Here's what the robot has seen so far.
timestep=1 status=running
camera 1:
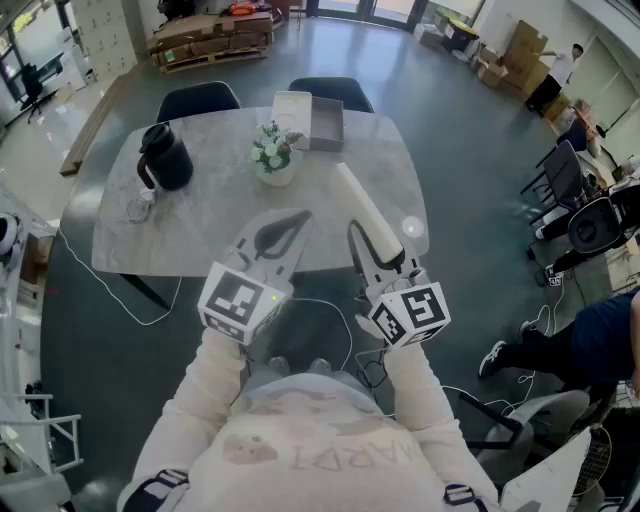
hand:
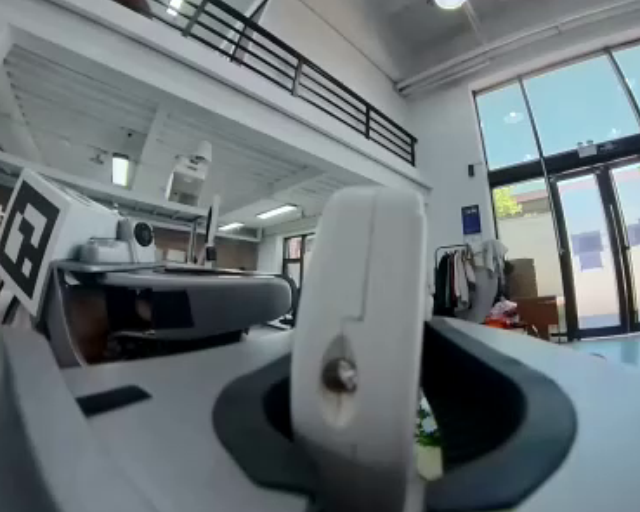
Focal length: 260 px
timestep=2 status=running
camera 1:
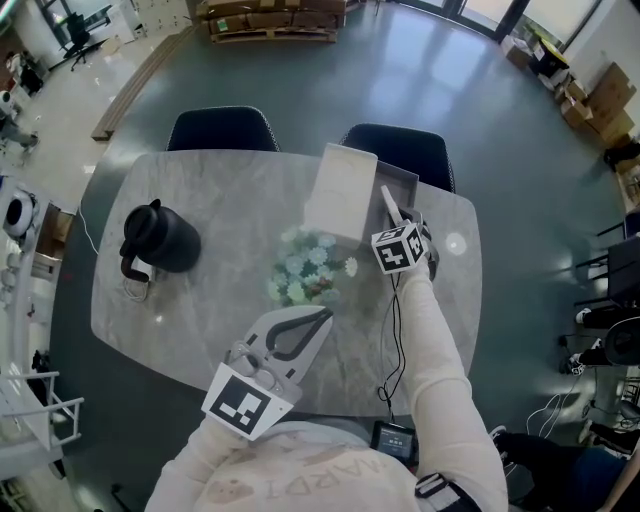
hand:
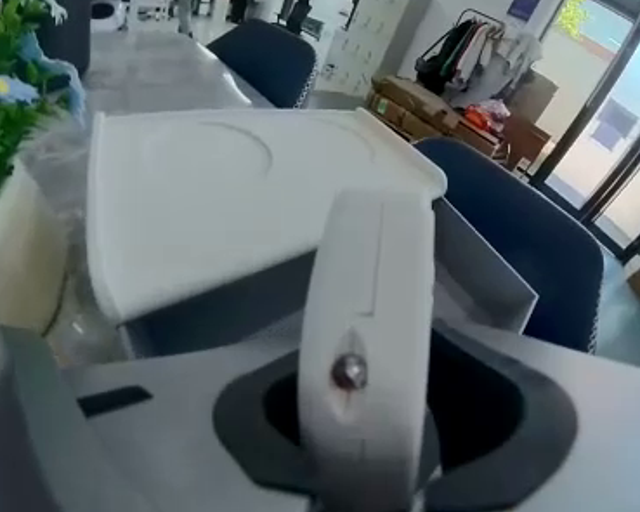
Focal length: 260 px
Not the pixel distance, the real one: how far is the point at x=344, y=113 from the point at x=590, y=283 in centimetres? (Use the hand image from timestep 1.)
A straight line from the point at x=344, y=113 to the point at x=590, y=283 would be 452 centimeters long.
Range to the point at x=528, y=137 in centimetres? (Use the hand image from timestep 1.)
The range from the camera to the point at x=528, y=137 is 313 centimeters.
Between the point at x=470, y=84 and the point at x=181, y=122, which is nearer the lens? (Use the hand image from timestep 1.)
Of the point at x=181, y=122 and the point at x=470, y=84, nearest the camera position is the point at x=181, y=122.
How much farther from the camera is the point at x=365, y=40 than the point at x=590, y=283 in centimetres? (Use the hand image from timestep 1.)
Along the depth axis, the point at x=365, y=40 lies beyond the point at x=590, y=283 by 119 centimeters.
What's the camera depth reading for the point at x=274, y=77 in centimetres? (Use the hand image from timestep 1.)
The point at x=274, y=77 is at a depth of 287 centimeters.
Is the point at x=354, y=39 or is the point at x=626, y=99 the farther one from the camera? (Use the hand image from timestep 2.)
Of the point at x=354, y=39 and the point at x=626, y=99, the one sitting further away is the point at x=354, y=39.
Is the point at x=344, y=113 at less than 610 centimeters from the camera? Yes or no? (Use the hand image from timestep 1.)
Yes
